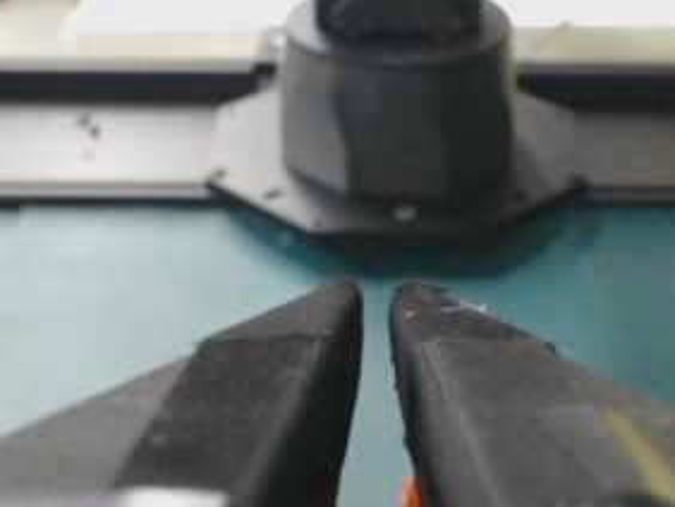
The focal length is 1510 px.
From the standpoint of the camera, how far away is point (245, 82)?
0.986 metres

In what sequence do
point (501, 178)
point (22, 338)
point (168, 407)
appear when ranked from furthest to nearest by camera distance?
1. point (501, 178)
2. point (22, 338)
3. point (168, 407)

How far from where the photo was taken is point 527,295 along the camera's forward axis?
0.746m

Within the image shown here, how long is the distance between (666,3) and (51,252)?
59.4 centimetres

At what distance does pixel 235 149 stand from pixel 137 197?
0.206 ft

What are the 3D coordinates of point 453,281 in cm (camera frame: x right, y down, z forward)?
(5.9, 1.4, 76.0)

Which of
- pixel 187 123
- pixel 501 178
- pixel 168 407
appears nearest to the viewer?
pixel 168 407

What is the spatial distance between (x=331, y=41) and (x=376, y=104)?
0.125 feet

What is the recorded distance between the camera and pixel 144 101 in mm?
986

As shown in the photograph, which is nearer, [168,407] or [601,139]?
[168,407]

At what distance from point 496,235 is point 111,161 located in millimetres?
248

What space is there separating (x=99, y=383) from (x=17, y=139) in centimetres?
29.8

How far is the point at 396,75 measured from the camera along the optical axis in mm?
746

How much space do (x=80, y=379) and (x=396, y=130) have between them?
8.04 inches

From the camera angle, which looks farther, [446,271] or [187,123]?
[187,123]

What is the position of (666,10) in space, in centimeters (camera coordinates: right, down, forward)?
(25.6, -19.0, 116.1)

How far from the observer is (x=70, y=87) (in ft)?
3.262

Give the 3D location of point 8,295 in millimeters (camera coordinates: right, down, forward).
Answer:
(-163, 21, 756)

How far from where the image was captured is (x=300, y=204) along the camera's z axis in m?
0.800

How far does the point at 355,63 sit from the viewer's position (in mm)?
748

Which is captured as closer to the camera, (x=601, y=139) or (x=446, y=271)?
(x=446, y=271)

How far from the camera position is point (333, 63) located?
0.753 meters

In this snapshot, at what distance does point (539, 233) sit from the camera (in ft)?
2.642
